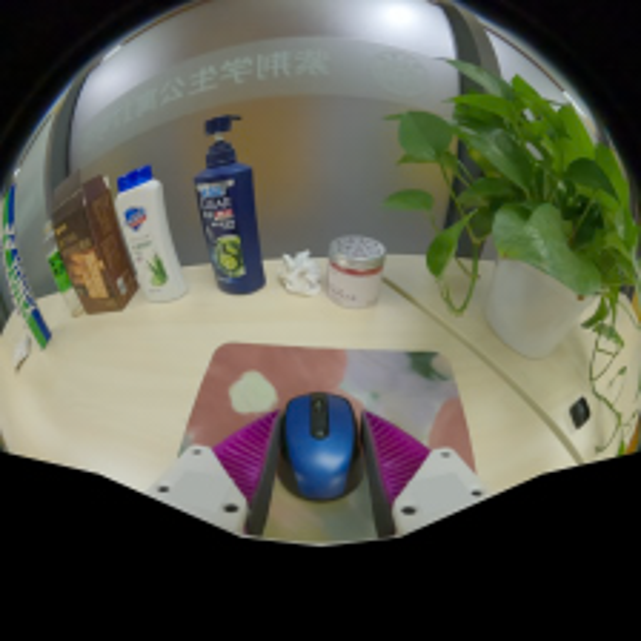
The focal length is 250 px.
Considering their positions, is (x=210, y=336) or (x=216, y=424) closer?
(x=216, y=424)

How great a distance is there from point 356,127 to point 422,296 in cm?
31.4

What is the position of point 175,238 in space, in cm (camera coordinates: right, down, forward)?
(-31.1, -17.3, 45.3)

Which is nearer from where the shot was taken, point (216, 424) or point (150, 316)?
point (216, 424)

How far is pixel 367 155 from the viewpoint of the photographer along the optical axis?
37.7 centimetres

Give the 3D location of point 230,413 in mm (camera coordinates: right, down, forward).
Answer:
(-81, 84, 202)

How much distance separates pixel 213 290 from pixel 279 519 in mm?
309

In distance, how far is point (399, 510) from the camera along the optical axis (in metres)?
0.06

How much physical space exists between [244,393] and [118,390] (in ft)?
0.53

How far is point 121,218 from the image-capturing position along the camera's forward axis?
229mm

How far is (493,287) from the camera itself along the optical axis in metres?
0.28

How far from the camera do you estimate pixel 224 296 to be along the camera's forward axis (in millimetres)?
334

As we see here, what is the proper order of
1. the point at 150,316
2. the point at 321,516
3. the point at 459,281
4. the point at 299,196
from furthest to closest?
the point at 299,196 > the point at 459,281 > the point at 150,316 > the point at 321,516

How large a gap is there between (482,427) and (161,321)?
40.2cm

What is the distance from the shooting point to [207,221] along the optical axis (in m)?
0.26

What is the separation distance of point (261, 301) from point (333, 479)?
0.799 feet

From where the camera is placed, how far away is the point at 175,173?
36.1cm

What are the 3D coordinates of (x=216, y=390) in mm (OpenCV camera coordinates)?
(-101, 68, 220)

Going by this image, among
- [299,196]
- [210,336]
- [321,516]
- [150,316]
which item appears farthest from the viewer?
[299,196]

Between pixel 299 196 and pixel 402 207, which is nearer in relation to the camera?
pixel 402 207

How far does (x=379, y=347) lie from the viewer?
0.27 meters

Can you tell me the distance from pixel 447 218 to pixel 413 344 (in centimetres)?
34.9

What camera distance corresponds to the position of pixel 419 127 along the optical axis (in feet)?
0.63
